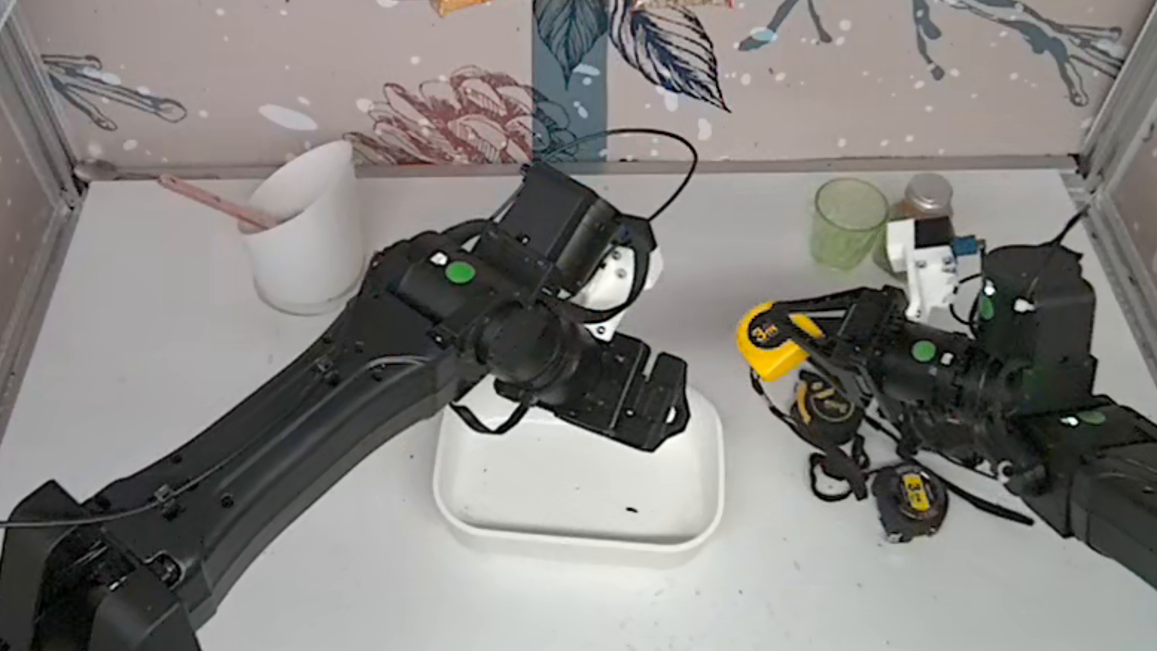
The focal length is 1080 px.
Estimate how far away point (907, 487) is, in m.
0.941
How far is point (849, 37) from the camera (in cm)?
118.3
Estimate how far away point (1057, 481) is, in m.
0.629
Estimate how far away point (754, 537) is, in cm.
94.2
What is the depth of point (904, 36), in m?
1.182
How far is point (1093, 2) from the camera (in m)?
1.154
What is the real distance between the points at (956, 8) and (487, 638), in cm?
80.4
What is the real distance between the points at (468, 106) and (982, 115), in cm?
59.1
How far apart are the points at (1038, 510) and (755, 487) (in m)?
0.347
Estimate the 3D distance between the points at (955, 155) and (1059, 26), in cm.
18.1
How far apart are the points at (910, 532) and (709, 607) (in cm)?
18.4
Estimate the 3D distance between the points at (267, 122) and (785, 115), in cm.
59.3
